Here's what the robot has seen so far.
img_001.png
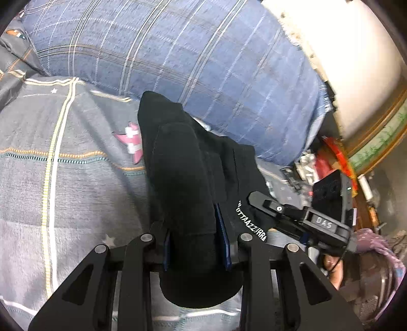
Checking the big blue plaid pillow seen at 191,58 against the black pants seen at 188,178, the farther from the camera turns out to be the big blue plaid pillow.
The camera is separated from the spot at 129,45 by 242 mm.
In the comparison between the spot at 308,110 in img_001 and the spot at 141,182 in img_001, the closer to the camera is the spot at 141,182 in img_001.
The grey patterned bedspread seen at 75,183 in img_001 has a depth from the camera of 153 mm.
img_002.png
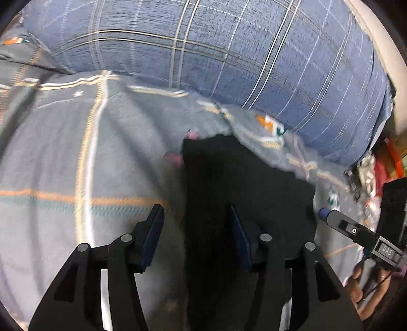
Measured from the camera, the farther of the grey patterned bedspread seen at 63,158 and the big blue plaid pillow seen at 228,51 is the big blue plaid pillow.
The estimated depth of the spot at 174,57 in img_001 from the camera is 291 mm.
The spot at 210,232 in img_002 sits 119 mm from the camera.
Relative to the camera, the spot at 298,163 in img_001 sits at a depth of 663 mm.
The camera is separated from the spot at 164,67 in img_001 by 299 mm.
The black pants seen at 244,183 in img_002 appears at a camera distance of 145 mm.
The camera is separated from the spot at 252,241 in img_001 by 76 mm.
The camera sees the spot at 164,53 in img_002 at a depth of 198 mm.
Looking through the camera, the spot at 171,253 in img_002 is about 135 mm away.
